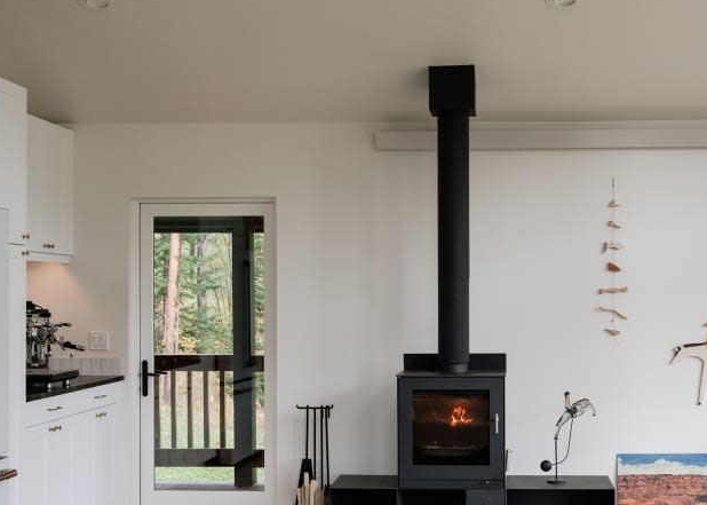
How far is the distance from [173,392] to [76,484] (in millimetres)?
909

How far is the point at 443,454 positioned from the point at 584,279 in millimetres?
1449

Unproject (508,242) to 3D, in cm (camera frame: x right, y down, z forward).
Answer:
(97, -6, 529)

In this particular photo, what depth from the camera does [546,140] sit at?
207 inches

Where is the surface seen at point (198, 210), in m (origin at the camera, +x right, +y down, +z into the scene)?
(-1.00, -0.27, 5.57)

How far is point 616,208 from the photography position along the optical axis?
5.25 metres

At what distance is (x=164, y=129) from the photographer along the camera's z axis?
5.49 meters

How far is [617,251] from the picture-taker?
17.2 feet

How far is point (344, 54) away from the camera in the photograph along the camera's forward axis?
462 centimetres

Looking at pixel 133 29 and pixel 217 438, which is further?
pixel 217 438

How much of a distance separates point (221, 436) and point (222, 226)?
1.36 meters

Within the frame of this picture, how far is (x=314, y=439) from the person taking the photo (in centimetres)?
528

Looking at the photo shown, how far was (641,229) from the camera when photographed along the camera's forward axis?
523 centimetres

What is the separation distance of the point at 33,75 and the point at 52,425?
1.99 metres

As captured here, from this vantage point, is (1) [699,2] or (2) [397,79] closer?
(1) [699,2]

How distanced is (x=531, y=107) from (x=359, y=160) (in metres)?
1.11

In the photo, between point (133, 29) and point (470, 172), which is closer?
point (133, 29)

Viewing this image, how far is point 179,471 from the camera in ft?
18.0

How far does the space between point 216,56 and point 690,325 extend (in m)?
3.24

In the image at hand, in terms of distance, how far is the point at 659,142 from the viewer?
5193mm

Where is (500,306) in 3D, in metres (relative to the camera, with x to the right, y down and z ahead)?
(0.92, 0.34, 5.27)
